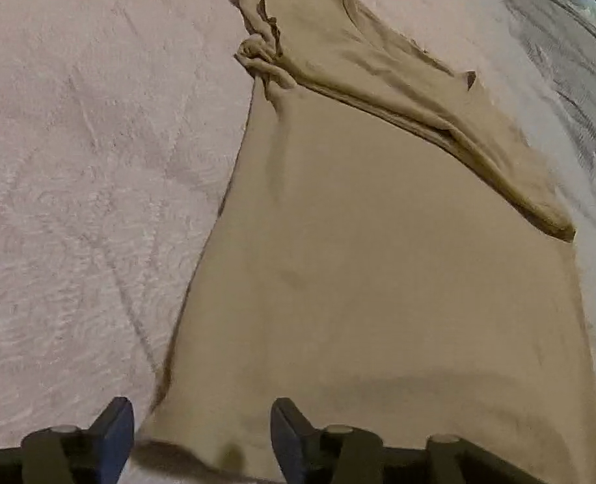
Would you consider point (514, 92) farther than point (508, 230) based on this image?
Yes

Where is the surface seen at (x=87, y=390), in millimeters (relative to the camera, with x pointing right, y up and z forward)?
(-85, -60, 177)

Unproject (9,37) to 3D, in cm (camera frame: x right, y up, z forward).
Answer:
(-17.1, 13.4, 24.3)

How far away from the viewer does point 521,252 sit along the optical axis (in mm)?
433

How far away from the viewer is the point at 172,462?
0.182 metres

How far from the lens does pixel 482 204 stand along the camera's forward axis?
16.83 inches

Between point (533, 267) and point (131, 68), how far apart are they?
0.389m

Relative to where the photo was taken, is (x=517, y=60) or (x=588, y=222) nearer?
(x=588, y=222)

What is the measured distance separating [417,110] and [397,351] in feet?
0.803

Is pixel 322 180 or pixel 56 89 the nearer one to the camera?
pixel 56 89

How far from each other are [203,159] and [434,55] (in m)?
0.415

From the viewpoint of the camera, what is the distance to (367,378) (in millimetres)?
255

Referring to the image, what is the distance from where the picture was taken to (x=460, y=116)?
0.487 m

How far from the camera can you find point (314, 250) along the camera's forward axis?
0.922 feet

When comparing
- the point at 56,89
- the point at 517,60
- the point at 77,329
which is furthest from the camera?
the point at 517,60

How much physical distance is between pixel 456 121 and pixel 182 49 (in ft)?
0.941

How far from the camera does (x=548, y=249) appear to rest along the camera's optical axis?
47.3 cm

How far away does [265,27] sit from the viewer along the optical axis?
1.239 ft

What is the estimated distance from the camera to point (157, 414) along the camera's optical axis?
0.610ft

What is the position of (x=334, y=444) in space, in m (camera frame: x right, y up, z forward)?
(0.009, -0.043, 0.099)

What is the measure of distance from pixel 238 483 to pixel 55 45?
27.1 cm

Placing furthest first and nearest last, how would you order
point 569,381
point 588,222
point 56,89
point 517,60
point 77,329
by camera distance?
point 517,60, point 588,222, point 569,381, point 56,89, point 77,329

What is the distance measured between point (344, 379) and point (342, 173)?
0.145m
